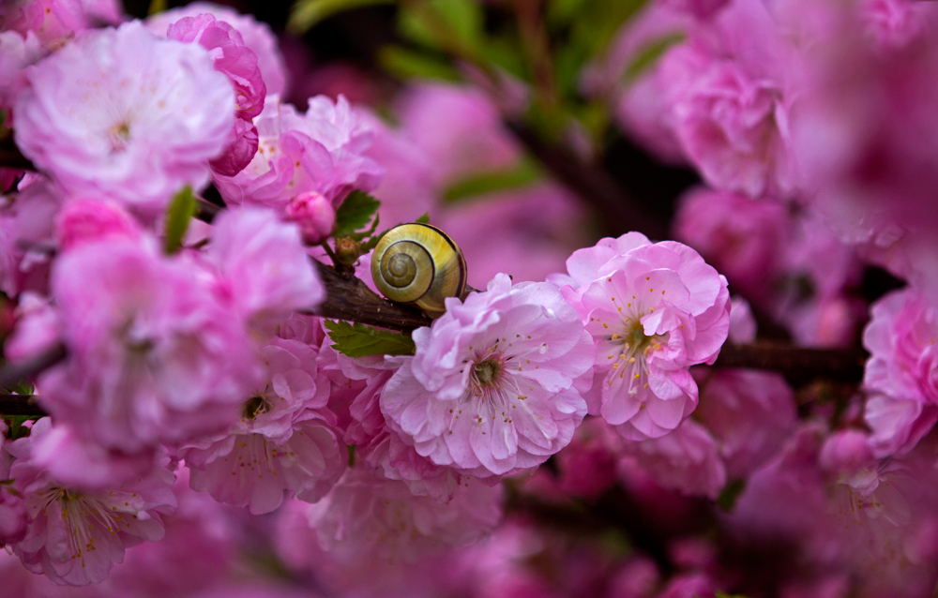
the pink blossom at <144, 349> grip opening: 1.3 inches.
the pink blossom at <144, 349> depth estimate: 5.9 inches.
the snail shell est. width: 0.7 inches.
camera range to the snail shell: 6.9 inches.
